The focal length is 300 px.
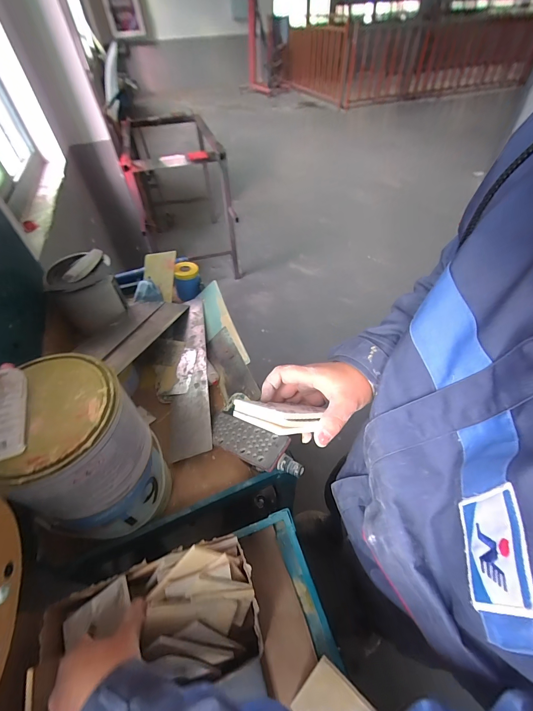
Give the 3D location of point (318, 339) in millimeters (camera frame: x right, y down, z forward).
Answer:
(333, -103, 1918)

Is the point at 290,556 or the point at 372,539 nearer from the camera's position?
the point at 372,539

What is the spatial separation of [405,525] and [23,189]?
1.575 m

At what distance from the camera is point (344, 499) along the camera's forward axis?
0.391 metres

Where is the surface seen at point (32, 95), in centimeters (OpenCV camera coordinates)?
(-106.9, -118.7, 137.9)

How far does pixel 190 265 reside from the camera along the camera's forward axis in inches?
34.61

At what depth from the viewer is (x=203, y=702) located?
0.219m

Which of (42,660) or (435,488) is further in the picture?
(42,660)

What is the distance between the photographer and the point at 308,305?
198.9 centimetres

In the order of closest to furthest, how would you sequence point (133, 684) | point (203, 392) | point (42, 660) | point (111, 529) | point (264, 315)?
1. point (133, 684)
2. point (42, 660)
3. point (111, 529)
4. point (203, 392)
5. point (264, 315)

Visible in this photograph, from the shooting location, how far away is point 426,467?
261 mm

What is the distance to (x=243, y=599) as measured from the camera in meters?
0.362

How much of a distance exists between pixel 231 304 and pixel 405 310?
1.553m

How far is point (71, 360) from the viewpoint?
37.3 centimetres

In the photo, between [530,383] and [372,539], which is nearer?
[530,383]

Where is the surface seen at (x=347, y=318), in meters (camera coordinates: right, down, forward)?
(0.542, -0.247, 2.011)

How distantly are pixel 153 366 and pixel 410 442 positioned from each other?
0.603m

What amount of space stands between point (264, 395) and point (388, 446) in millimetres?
143

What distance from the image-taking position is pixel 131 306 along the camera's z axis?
0.875 meters

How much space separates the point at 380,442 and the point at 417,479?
0.041 m

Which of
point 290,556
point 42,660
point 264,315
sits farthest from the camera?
point 264,315

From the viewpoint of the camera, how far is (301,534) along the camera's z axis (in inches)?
41.57

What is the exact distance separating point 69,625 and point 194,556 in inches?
7.00
